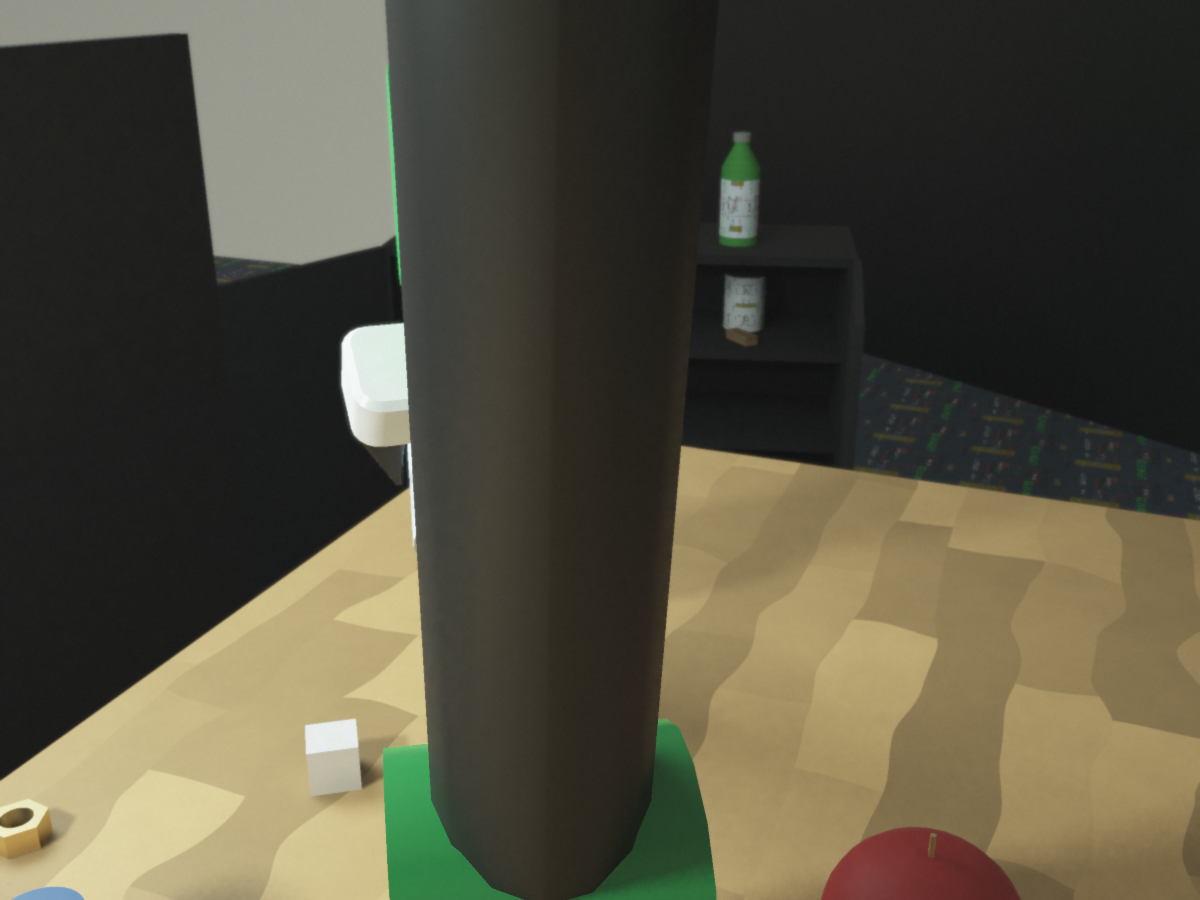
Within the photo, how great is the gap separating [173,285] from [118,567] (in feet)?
0.918

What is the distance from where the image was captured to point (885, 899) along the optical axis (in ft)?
1.574

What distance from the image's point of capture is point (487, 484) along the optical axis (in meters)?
0.296

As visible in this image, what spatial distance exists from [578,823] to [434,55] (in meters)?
0.222

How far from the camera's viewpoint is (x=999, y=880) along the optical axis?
490mm

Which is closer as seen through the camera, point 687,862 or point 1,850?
point 687,862

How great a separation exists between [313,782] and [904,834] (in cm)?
31.0

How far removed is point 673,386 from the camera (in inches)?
11.84

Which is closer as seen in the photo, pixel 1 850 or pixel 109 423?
pixel 1 850

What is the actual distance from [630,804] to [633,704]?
43mm

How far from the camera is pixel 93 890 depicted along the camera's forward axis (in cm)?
58.6

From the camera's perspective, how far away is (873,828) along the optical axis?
2.057 feet

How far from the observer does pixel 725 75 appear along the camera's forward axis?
187.19 inches

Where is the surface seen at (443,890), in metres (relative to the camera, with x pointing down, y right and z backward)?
(0.134, -0.047, -0.376)

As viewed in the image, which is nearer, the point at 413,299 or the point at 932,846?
the point at 413,299

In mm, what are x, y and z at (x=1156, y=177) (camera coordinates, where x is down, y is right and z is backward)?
(-773, 1578, -3508)

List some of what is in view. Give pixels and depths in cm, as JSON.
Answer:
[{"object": "cube", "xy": [333, 757], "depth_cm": 64.6}]

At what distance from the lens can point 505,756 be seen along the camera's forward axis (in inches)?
13.59
